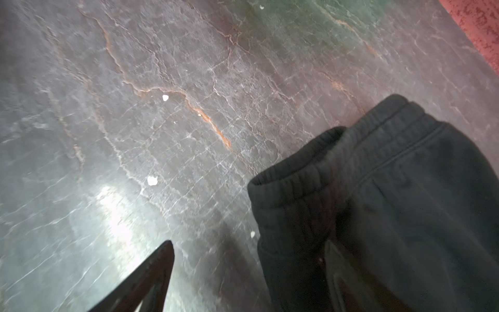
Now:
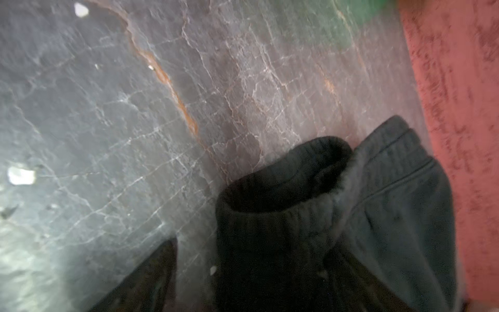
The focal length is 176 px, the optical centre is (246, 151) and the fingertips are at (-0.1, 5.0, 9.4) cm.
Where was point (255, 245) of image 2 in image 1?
[266, 203]
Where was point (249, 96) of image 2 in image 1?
[263, 114]
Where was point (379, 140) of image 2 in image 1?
[371, 119]
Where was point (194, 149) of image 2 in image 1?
[229, 157]
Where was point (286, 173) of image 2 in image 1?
[300, 162]
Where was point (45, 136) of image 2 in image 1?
[158, 161]
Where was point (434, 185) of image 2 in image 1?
[450, 148]
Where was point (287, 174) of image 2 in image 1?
[301, 162]
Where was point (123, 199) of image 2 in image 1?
[194, 189]
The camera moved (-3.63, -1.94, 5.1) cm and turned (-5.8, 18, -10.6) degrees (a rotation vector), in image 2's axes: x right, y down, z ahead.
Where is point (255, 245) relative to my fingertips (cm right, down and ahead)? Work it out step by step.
Same point in image 1: (266, 203)
Lens distortion: small
With the camera's turn undone = (266, 203) rotated by (5.8, -18, 10.6) degrees = (202, 183)
Disparity in y = 183 - 245 = -62 px
Pixels from centre = 183 - 151 = 32 px
Depth = (focal length · move down - pixels from centre · move ahead) / disparity = (176 · (-1.94) - 32 · 5.1) / (-62) = (-341.44 - 163.2) / (-62) = -504.64 / (-62) = 8.1 cm
Right of the camera ≈ 0.4 cm
Down from the camera ≈ 4.1 cm
From the fingertips = (right, down, depth) - fingertips = (0.4, 4.1, 8.1) - (-0.1, 5.0, 9.4) = (0.5, -0.9, -1.3) cm
Is that point where the fingertips would close? maybe
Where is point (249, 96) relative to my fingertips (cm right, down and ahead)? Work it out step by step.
Same point in image 1: (263, 114)
Lens distortion: small
With the camera's turn undone = (263, 114) rotated by (5.8, -18, 10.6) degrees = (216, 93)
Disparity in x = 216 - 249 = -33 px
Pixels from centre = 216 - 246 = -30 px
Depth = (focal length · move right - pixels from centre · move ahead) / disparity = (176 · (-3.63) - (-30) · 5.1) / (-33) = (-638.88 - (-153)) / (-33) = -485.88 / (-33) = 14.7 cm
Right of the camera ≈ 0.3 cm
Down from the camera ≈ -4.3 cm
From the fingertips = (right, down, depth) - fingertips = (0.3, -4.3, 14.7) - (-0.1, 5.0, 9.4) = (0.4, -9.3, 5.3) cm
Is that point where the fingertips would close? no
